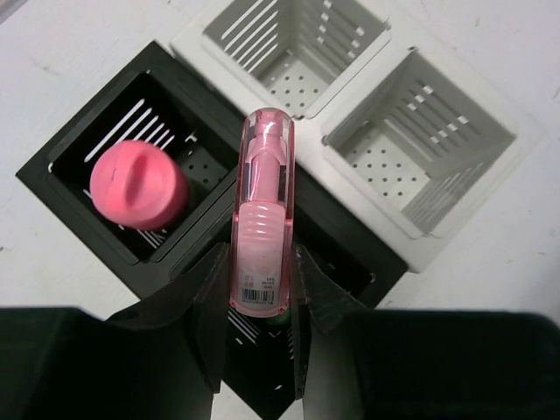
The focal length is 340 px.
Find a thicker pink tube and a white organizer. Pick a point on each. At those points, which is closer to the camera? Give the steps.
Thicker pink tube: at (138, 184), depth ≈ 16.0 cm
White organizer: at (360, 80), depth ≈ 18.8 cm
Compare the depths: 16.0 < 18.8
Closer: thicker pink tube
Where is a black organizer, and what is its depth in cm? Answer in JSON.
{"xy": [83, 112], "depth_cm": 18.7}
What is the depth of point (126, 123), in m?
0.21
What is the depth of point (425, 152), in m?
0.27
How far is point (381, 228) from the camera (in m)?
0.18
